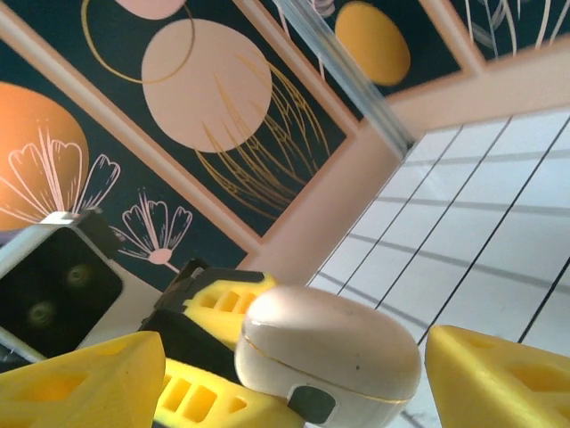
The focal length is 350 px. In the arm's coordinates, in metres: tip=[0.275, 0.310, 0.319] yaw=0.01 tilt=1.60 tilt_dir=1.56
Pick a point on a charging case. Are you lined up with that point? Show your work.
Charging case: at (317, 349)
Going straight down, the gripper lands at: (292, 347)
Gap right in the picture ≈ 0.006 m
Gap up in the picture ≈ -0.003 m
Picture right, in the arm's axes = (cos(yaw), sin(yaw)) = (cos(0.01), sin(0.01)) = (1.000, 0.010)
Picture up, in the arm's axes = (-sin(yaw), cos(yaw)) = (-0.010, 1.000)
Move = gap right · picture right + gap up · picture up = 0.006 · (1.000, 0.010) + (-0.003) · (-0.010, 1.000) = (0.006, -0.003) m
Goal = tip + move = (0.275, 0.310) + (0.006, -0.003) = (0.281, 0.307) m
Length of the move = √(0.006² + (-0.003)²) = 0.007 m
Lined up (within 0.02 m)? 0.007 < 0.02, so yes
